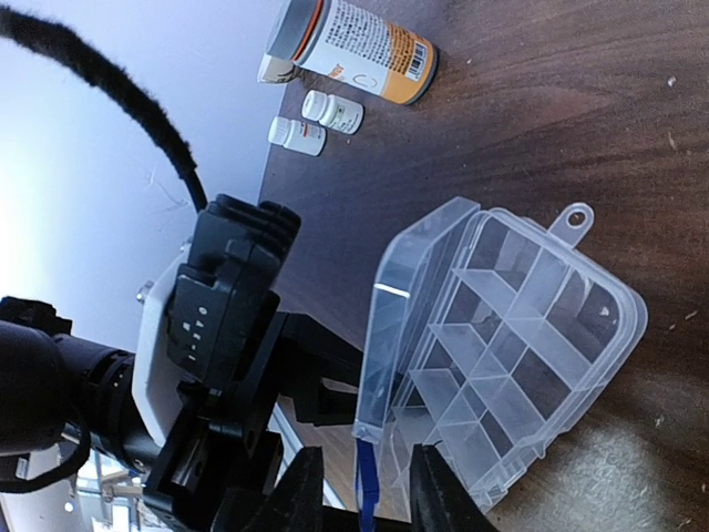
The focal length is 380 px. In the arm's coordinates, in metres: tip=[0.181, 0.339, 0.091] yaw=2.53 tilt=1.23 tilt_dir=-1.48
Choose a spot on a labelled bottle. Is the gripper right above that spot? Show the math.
Labelled bottle: pixel (338, 113)
Where the gripper would land: (542, 434)
Error right in the image ≈ -0.126 m
Error up in the image ≈ 0.256 m
Image right, in the arm's axes = (cos(yaw), sin(yaw)) = (cos(2.53), sin(2.53)) = (-0.819, 0.574)
Image up, in the arm's axes = (-sin(yaw), cos(yaw)) = (-0.574, -0.819)
Move = error right × image right + error up × image up = -0.126 × (-0.819, 0.574) + 0.256 × (-0.574, -0.819) = (-0.044, -0.282) m
Goal = tip + move = (0.181, 0.339) + (-0.044, -0.282) = (0.137, 0.057) m
Distance to move = √((-0.044)² + (-0.282)²) = 0.285 m
Lined up (within 0.02 m)? 0.285 ≥ 0.02, so no
